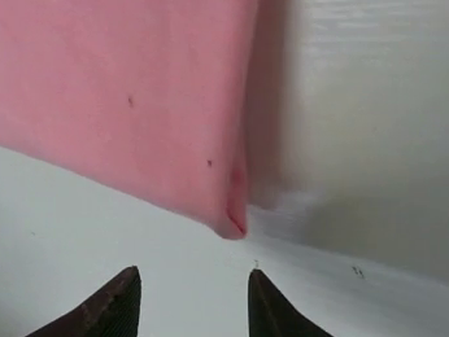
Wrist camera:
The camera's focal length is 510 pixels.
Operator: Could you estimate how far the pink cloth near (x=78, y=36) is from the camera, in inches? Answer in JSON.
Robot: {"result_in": 5.8}
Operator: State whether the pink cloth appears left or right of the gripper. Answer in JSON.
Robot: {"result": "left"}
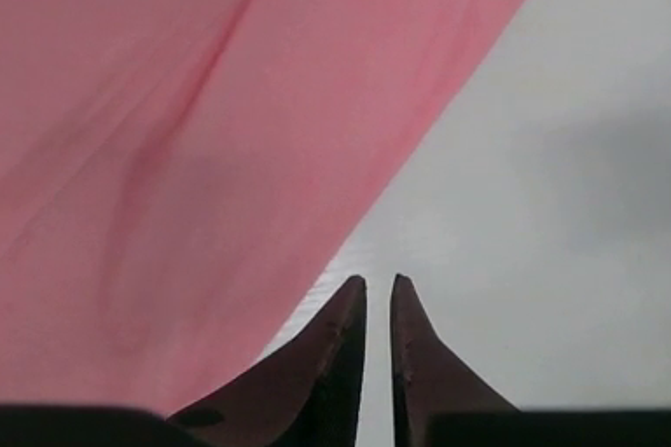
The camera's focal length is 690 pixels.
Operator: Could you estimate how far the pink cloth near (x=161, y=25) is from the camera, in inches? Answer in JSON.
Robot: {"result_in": 9.2}
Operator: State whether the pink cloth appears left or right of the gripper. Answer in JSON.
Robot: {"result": "left"}
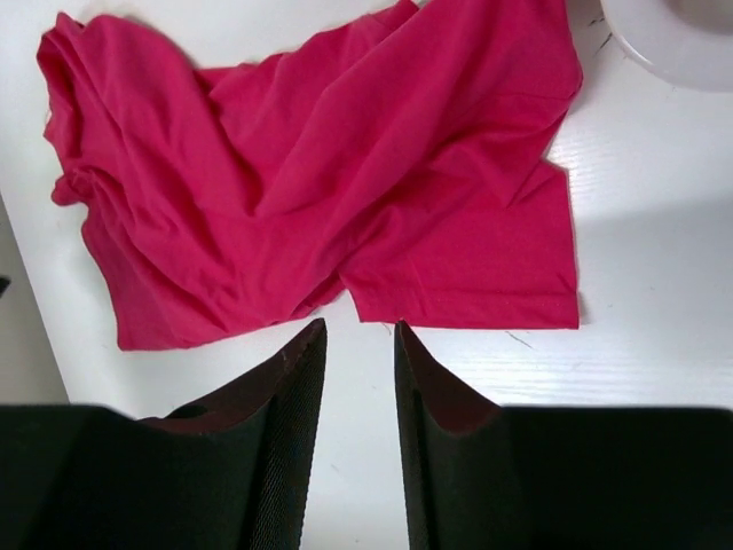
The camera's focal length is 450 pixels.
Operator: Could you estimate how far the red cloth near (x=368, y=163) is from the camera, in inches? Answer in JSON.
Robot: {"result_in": 10.3}
